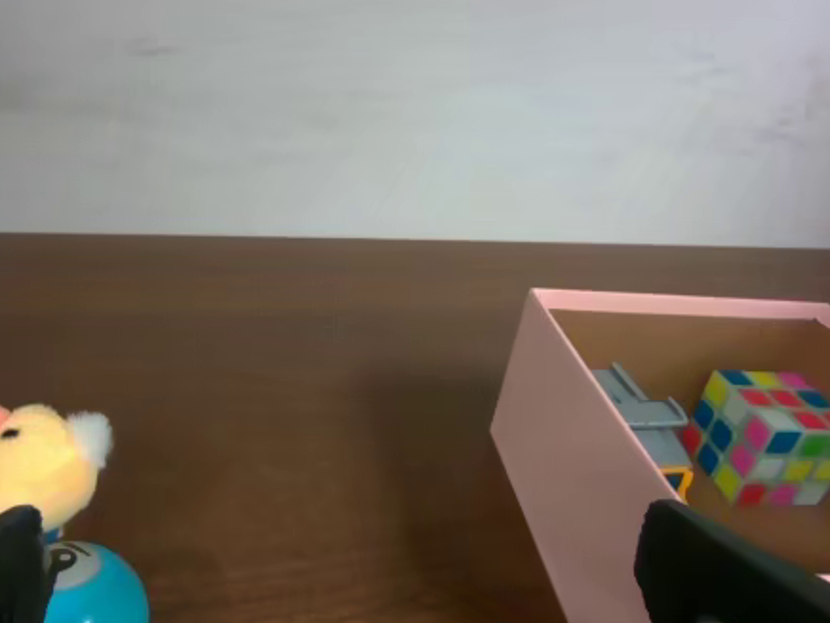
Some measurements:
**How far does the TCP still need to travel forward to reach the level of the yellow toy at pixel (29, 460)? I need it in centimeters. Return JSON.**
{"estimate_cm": 11.7}

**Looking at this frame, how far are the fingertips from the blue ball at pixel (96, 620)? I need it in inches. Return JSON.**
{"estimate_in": 6.2}

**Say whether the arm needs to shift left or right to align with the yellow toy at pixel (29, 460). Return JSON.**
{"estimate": "left"}

